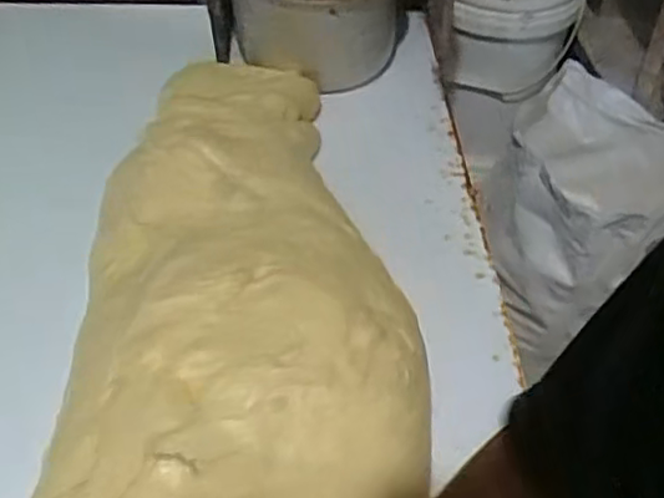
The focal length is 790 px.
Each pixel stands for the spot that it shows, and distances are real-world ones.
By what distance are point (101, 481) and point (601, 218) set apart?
73.7 cm

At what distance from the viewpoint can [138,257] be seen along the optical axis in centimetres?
74.0

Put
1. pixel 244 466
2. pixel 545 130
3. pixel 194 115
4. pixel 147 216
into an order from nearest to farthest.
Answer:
pixel 244 466 < pixel 147 216 < pixel 194 115 < pixel 545 130

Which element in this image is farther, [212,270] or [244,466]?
[212,270]

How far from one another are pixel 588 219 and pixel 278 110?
17.50 inches

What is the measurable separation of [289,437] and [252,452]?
0.031 m

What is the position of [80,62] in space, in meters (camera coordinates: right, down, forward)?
(-0.391, -0.293, 1.316)

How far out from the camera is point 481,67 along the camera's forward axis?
1.332 meters

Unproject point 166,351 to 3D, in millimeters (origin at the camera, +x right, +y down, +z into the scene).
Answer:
(-126, 80, 633)

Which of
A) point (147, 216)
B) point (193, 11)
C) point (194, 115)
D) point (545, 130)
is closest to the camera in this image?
point (147, 216)

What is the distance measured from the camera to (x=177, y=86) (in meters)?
0.916

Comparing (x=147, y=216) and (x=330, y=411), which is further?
(x=147, y=216)

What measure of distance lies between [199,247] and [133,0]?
57.8cm

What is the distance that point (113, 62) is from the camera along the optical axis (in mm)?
1327

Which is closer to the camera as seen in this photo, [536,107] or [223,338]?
[223,338]

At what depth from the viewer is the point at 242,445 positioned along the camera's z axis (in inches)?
22.44

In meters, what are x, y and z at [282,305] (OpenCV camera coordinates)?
(-0.040, 0.047, 0.658)

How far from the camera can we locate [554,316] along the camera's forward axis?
118.1 cm

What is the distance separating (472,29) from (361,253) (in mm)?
719

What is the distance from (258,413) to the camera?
58.7 centimetres

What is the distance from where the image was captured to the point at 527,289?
1.188 meters

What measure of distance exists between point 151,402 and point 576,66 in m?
0.919

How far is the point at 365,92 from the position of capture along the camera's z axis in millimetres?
1013
